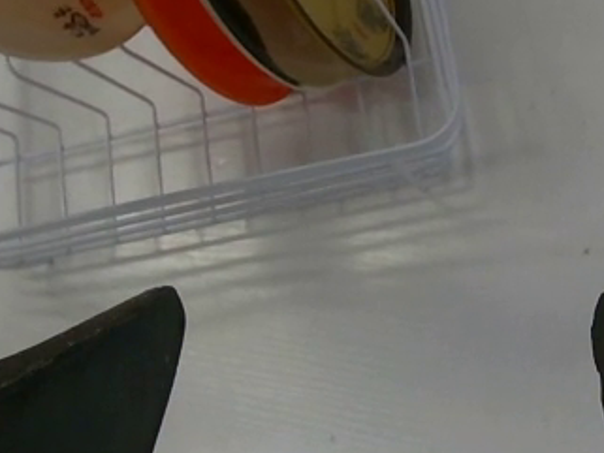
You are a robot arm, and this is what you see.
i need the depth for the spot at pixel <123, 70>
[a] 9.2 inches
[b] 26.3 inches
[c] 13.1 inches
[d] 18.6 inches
d
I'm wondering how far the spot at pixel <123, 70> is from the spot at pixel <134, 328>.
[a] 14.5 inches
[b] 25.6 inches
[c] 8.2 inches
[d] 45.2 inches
a
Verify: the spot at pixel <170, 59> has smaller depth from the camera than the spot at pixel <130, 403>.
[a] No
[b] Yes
a
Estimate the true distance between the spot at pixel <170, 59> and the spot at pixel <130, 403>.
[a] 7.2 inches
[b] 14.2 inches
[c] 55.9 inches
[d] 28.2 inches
b
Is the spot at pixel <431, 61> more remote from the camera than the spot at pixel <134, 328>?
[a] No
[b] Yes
b
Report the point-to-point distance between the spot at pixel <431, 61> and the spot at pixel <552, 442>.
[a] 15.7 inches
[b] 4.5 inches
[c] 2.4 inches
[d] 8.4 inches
d
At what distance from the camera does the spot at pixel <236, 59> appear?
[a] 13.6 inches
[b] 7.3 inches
a
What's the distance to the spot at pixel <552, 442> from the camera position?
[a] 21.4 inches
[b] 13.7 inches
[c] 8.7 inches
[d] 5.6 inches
b
